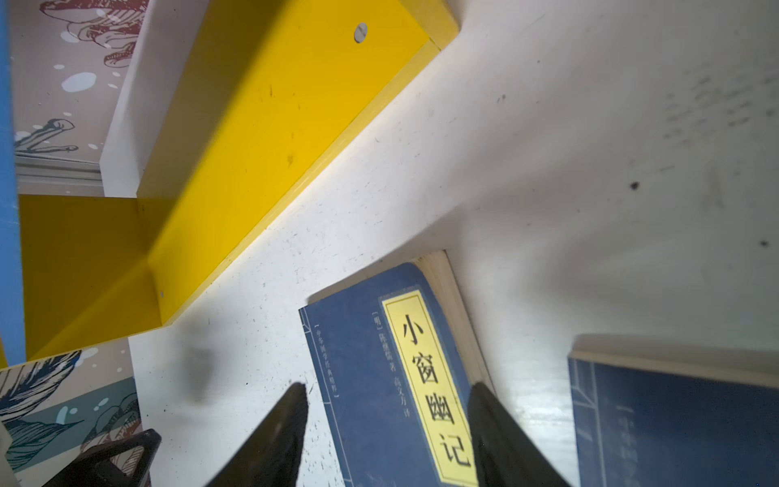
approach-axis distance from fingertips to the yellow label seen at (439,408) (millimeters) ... 28
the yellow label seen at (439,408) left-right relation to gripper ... right
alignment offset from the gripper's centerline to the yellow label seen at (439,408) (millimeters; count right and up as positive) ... [28, -49]
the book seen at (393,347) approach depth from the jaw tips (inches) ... 2
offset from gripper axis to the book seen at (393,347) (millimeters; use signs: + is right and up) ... [5, -35]
